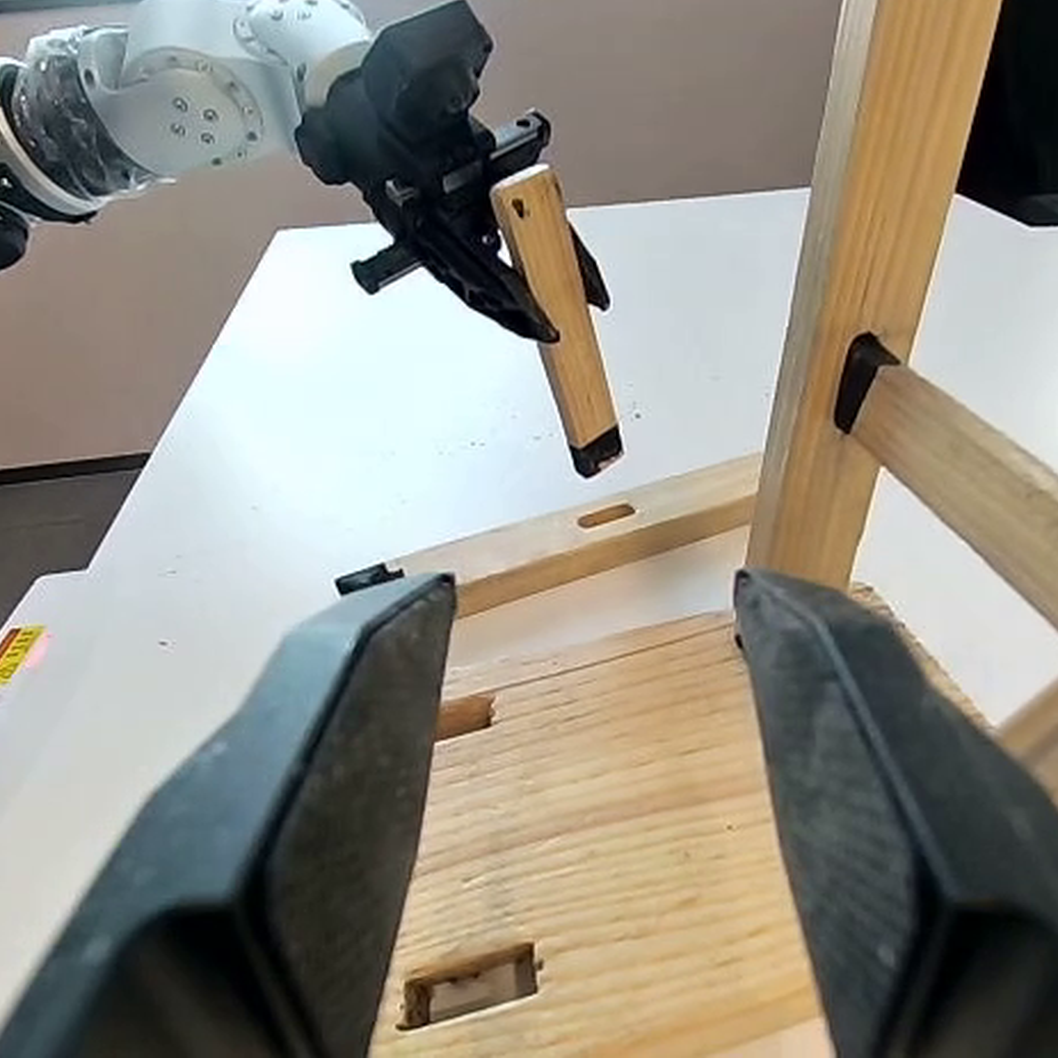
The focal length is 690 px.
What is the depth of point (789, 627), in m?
0.08
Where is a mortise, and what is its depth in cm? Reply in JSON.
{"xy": [492, 979], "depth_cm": 18.7}
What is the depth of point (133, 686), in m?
0.29
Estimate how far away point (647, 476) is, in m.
0.40
